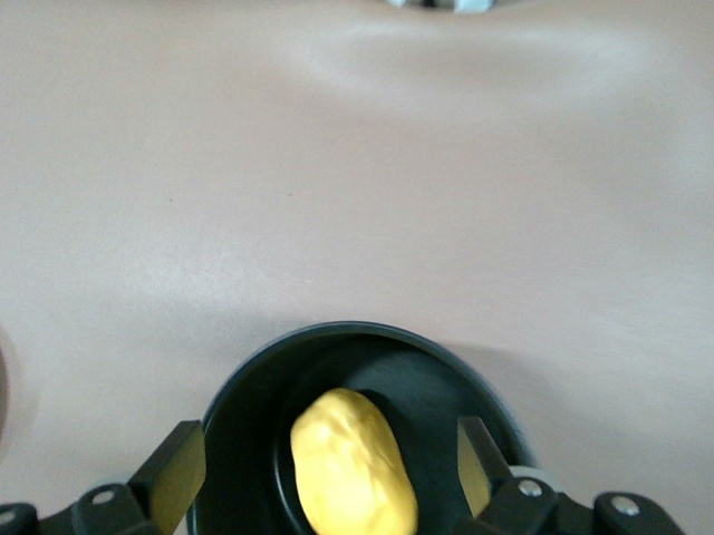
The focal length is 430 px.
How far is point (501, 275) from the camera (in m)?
0.278
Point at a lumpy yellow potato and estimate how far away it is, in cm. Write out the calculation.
Pixel: (355, 490)
Edge pixels: (296, 487), (399, 453)
Apparent span = √((399 − 296)² + (487 − 453)²) = 108 px
True span ≈ 5.9 cm
Distance = focal length × true span / apparent span = 430 × 5.9 / 108 = 23.5 cm
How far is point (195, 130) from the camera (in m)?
0.357
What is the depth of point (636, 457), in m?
0.243
